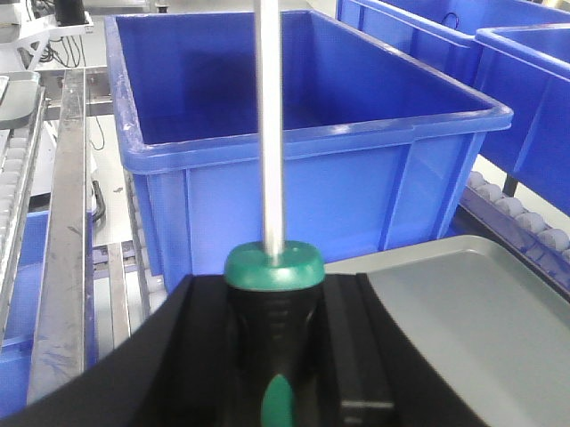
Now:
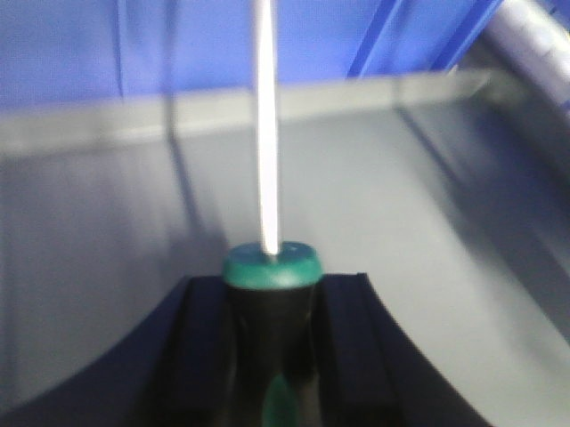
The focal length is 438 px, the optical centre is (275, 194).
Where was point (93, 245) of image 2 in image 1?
hidden
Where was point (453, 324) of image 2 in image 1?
[463, 385]
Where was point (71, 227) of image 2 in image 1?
hidden
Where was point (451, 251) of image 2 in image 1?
[458, 345]
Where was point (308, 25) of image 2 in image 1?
[351, 229]
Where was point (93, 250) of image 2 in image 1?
hidden
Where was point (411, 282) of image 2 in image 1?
[434, 363]
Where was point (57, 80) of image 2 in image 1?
hidden
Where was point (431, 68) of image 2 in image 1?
[431, 239]
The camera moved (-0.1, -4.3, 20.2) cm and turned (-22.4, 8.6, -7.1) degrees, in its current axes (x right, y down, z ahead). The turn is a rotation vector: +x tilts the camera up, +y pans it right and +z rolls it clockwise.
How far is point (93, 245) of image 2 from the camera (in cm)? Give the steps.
Match in image 1: hidden, so can't triangulate
Depth by eye ~ 18.5 cm
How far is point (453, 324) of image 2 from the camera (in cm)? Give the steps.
Match in image 1: (463, 385)
Lens distortion: small
With the camera's turn undone = (463, 385) rotated by (22.4, -8.6, 7.1) degrees = (365, 214)
Parallax in y = 214 - 324 = -110 px
Pixels from centre = 214 - 194 = 20 px
Depth = (focal length * move down - pixels from centre * move ahead) / parallax = (438 * (-4.3) - 20 * 20.2) / (-110) = (-1883.4 - 404) / (-110) = -2287.4 / (-110) = 20.8 cm
